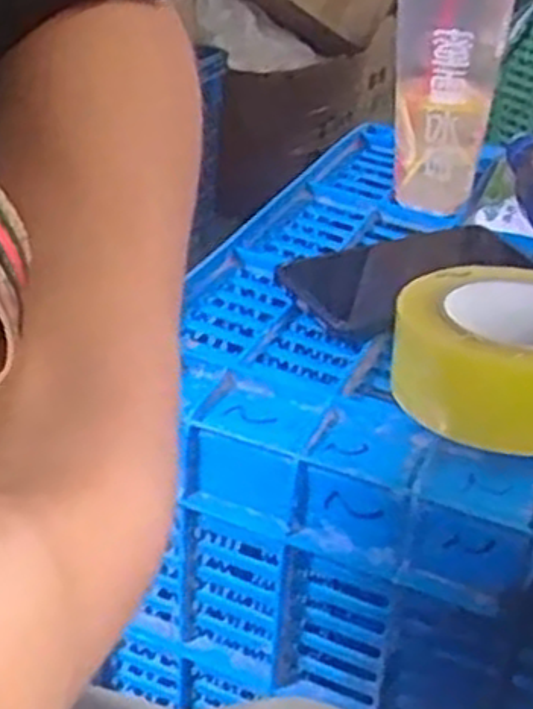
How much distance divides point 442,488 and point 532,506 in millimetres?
43

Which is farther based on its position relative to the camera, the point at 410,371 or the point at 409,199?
the point at 409,199

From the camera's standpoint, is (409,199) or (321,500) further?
(409,199)

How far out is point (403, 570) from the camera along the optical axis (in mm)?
499

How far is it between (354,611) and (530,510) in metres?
0.111

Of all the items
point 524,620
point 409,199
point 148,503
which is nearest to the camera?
point 148,503

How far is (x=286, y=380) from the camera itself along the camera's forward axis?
54.4 centimetres

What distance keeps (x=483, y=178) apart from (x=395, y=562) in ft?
1.253

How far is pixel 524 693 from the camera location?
49.8 centimetres

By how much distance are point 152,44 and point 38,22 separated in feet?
0.127

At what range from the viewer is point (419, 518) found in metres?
0.485

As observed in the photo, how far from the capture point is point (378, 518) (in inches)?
19.51

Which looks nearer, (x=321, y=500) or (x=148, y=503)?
(x=148, y=503)

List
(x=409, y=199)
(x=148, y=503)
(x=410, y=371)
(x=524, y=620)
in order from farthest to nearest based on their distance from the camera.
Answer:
(x=409, y=199), (x=410, y=371), (x=524, y=620), (x=148, y=503)

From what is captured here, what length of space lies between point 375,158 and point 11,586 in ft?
2.350

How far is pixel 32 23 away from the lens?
0.289m

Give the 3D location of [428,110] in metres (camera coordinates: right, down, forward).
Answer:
(0.113, -0.171, 0.697)

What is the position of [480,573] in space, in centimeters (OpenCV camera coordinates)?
(10.0, 10.1, 47.7)

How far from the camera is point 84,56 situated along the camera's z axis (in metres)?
0.290

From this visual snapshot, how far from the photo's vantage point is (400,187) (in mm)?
747

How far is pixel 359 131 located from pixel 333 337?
34.2 centimetres

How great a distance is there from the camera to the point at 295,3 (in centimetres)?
225.6

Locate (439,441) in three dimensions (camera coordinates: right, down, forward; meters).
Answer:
(0.086, 0.043, 0.504)
